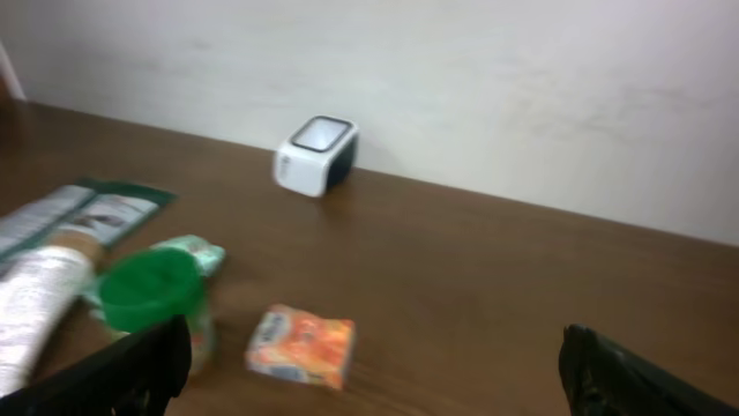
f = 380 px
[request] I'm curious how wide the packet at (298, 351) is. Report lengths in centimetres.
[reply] 5 centimeters
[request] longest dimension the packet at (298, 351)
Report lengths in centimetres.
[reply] 8 centimeters
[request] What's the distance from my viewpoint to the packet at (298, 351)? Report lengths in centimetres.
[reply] 29 centimeters
